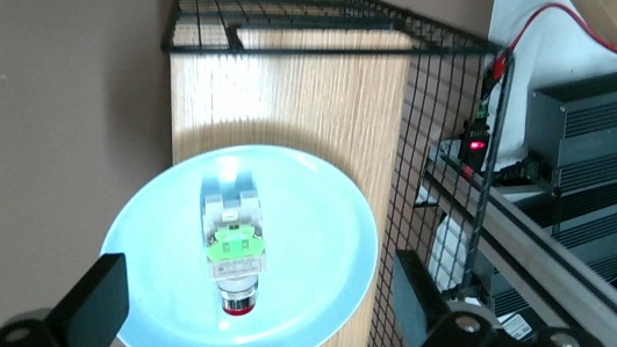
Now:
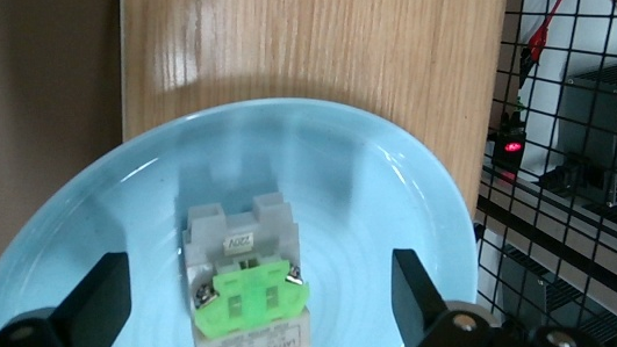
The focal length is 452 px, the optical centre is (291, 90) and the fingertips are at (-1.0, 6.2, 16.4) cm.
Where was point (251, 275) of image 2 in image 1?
[234, 233]
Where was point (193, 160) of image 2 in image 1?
[209, 172]
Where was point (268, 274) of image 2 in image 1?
[243, 233]
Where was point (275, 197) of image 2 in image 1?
[251, 194]
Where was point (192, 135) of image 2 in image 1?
[208, 160]
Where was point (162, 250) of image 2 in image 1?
[192, 215]
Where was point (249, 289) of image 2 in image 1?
[233, 240]
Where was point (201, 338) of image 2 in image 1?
[209, 261]
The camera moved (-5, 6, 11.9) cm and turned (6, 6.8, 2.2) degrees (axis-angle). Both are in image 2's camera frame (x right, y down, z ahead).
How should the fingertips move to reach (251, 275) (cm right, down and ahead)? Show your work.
In image 1: (234, 233)
Lens distortion: small
Without the rotation = (234, 233) rotated by (-6, -6.8, -2.2) degrees = (182, 294)
Disparity in x = 182 - 251 = -69 px
Pixels from centre = 182 - 291 = -109 px
Depth = (focal length × move right - pixels from centre × move ahead) / disparity = (452 × (-5) - (-109) × 11.9) / (-69) = (-2260 - (-1297.1)) / (-69) = -962.9 / (-69) = 14.0 cm
Right of the camera = (x - centre x) × depth / focal length = (251 - 291) × 14.0 / 452 = -1.2 cm
Down from the camera = (y - centre y) × depth / focal length = (275 - 90) × 14.0 / 452 = 5.7 cm
Offset = (right, down, depth) - fingertips = (-1.2, 5.7, 14.0) - (-1.0, 6.2, 16.4) = (-0.2, -0.5, -2.4) cm
If I closed now, would that point be between the fingertips? yes
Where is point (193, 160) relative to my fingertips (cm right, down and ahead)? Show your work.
In image 1: (209, 172)
Lens distortion: small
Without the rotation = (209, 172) rotated by (-6, -6.8, -2.2) degrees = (154, 230)
Disparity in y = 230 - 160 = 70 px
Pixels from centre = 230 - 90 = 140 px
Depth = (focal length × move down - pixels from centre × move ahead) / disparity = (452 × 6 - 140 × 11.9) / 70 = (2712 - 1666) / 70 = 1046 / 70 = 14.9 cm
Right of the camera = (x - centre x) × depth / focal length = (193 - 291) × 14.9 / 452 = -3.2 cm
Down from the camera = (y - centre y) × depth / focal length = (160 - 90) × 14.9 / 452 = 2.3 cm
Offset = (right, down, depth) - fingertips = (-3.2, 2.3, 14.9) - (-1.0, 6.2, 16.4) = (-2.2, -3.9, -1.5) cm
If I closed now, would that point be between the fingertips? no
